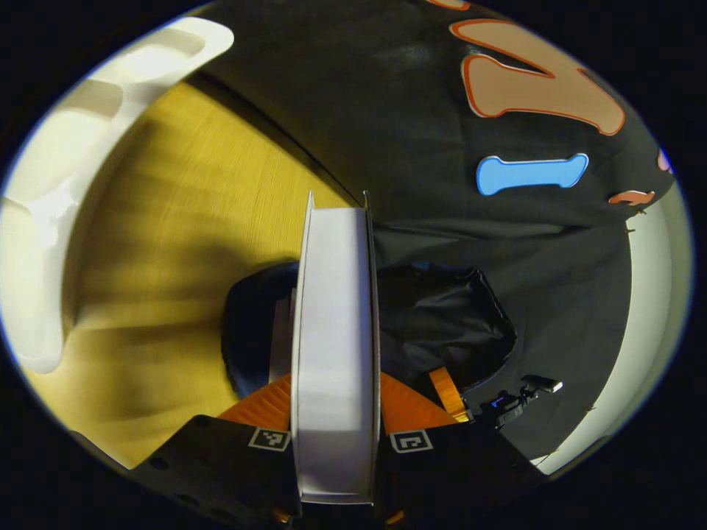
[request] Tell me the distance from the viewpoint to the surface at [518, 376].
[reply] roughly 74.0 cm
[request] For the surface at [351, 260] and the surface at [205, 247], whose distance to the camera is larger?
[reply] the surface at [205, 247]
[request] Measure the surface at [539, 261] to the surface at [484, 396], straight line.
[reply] roughly 69.8 cm
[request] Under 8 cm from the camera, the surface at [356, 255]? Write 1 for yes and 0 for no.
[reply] 0
